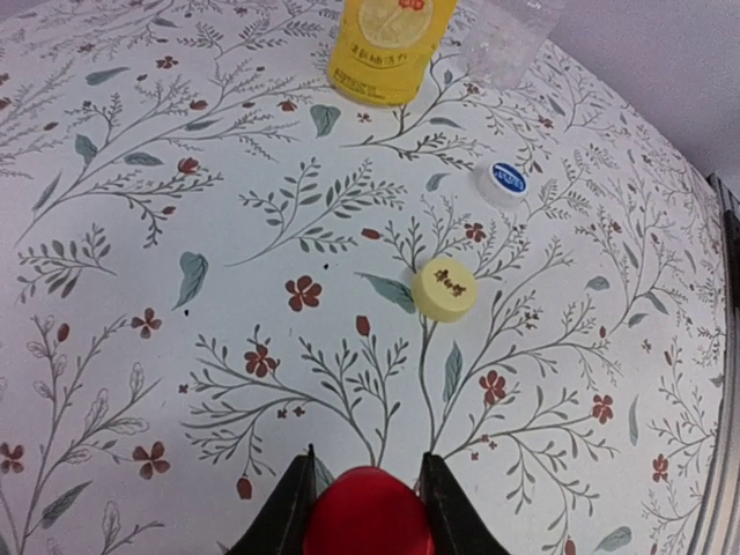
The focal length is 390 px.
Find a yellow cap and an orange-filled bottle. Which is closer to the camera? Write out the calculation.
Yellow cap: pixel (445, 288), depth ≈ 17.6 cm
Orange-filled bottle: pixel (389, 39), depth ≈ 20.5 cm
Comparison: 17.6 < 20.5
Answer: yellow cap
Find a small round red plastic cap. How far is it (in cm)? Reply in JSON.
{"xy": [368, 513], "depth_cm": 7.9}
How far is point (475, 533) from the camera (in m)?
0.059
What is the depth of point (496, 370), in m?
0.174
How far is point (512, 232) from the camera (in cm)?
22.3
